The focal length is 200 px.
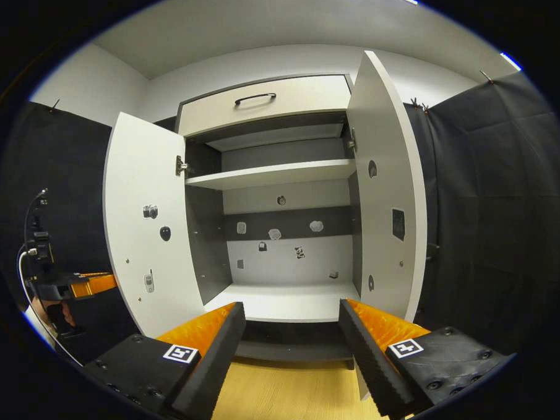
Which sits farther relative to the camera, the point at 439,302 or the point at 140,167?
the point at 439,302

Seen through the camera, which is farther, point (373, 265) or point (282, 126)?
point (282, 126)

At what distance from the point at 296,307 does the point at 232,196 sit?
518mm

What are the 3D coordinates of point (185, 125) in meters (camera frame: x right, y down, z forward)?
(-0.269, -0.271, 0.470)

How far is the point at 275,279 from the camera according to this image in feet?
2.46

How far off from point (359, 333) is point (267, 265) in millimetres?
694

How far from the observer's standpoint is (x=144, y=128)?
33.1 cm

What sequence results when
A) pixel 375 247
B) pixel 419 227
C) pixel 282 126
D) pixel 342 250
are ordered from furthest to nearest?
1. pixel 342 250
2. pixel 282 126
3. pixel 375 247
4. pixel 419 227

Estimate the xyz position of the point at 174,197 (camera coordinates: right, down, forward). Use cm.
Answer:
(-27.2, -3.7, 46.1)

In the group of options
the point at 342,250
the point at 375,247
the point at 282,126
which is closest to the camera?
the point at 375,247

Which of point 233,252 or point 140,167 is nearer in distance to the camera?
point 140,167

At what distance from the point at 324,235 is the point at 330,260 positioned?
11.1cm

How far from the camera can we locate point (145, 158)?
1.146 feet

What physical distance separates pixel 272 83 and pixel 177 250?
0.56m

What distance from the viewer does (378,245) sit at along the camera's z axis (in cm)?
29.9

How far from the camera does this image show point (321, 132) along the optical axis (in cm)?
59.3

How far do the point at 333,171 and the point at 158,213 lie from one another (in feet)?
1.50

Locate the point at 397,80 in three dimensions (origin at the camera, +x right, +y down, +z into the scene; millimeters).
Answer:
(754, -972, 857)

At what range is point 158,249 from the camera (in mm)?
385

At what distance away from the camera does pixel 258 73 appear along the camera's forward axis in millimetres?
967

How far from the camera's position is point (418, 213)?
0.551 ft

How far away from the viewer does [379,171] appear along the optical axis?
0.883 ft

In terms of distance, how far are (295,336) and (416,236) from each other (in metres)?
0.62
